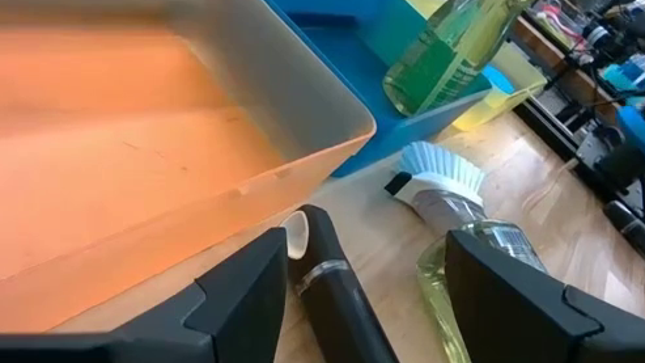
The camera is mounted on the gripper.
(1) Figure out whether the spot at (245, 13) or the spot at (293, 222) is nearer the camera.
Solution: The spot at (293, 222)
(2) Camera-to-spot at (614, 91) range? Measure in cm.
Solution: ~148.9cm
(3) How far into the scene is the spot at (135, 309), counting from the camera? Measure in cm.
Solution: ~18.3cm
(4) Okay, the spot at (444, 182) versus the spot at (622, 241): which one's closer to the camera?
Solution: The spot at (444, 182)
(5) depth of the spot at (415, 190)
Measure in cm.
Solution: ~32.3cm
